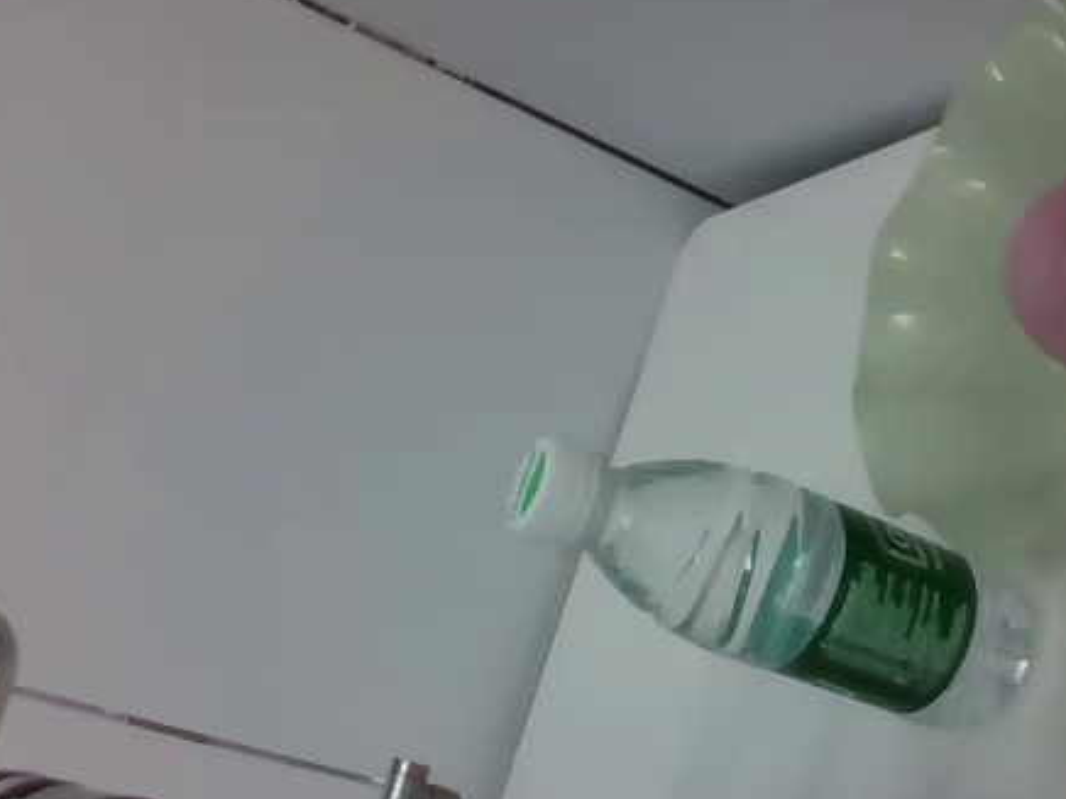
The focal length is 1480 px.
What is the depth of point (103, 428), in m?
0.779
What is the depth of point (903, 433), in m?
0.512
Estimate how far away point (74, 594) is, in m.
0.778
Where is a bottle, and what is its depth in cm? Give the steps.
Pixel: (778, 577)
Opposite edges: (516, 487), (1031, 659)
Span in pixels = √((1031 − 516)² + (659 − 487)²) = 543 px
Real span ≈ 17.8 cm
Depth = focal length × real span ÷ span in pixels = 1480 × 17.8 ÷ 543 = 48.5 cm
